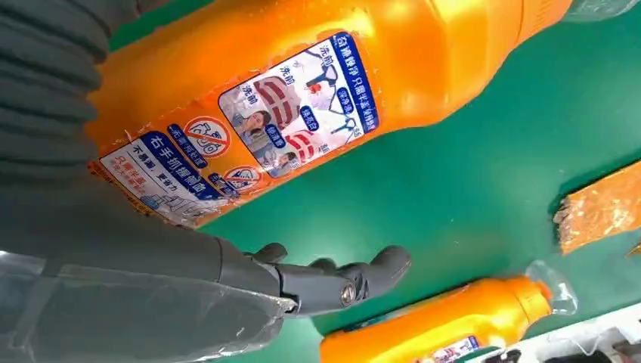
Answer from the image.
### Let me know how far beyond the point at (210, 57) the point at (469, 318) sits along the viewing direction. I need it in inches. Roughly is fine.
How much farther the point at (469, 318) is than the point at (210, 57) from the camera: 7 inches.

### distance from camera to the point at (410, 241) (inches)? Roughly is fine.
Along the camera's viewing axis, the point at (410, 241) is 10 inches out.

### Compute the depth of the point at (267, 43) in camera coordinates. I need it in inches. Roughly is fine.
The point at (267, 43) is at a depth of 4 inches.

